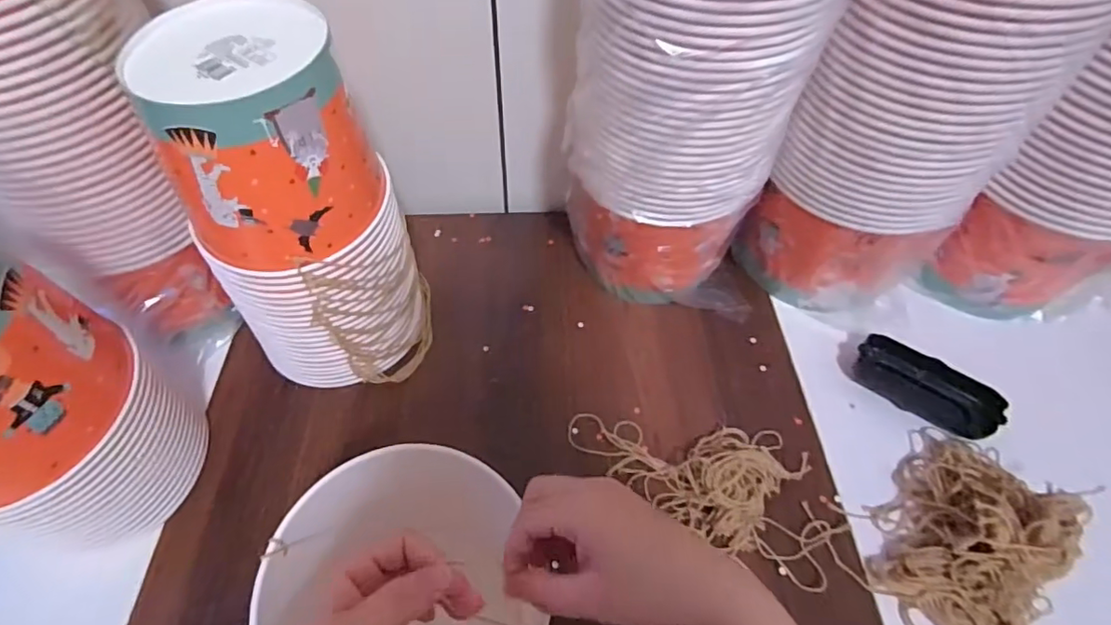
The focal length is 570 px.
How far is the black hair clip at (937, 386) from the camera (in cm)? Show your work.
Endpoints: (854, 349), (1004, 425)
Real span: about 14.9 cm
Span in pixels = sqrt((1004 - 854)^2 + (425 - 349)^2) = 168 px
Distance from the camera = focal length * real span / span in pixels = 570 * 14.9 / 168 = 50.6 cm
